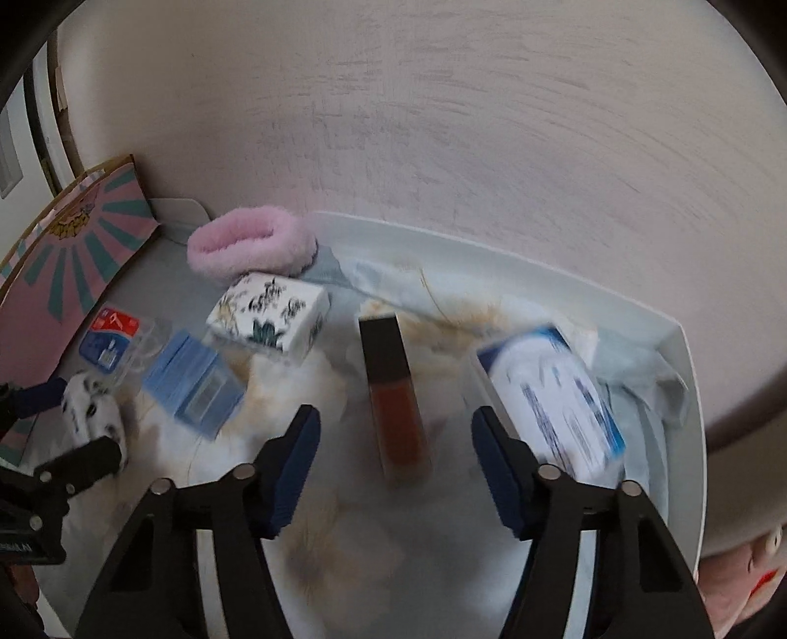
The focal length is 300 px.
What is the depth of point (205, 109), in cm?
13.5
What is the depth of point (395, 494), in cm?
11.9
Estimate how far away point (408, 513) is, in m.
0.114
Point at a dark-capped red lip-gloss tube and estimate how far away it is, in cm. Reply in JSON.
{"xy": [394, 403], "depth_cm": 13.4}
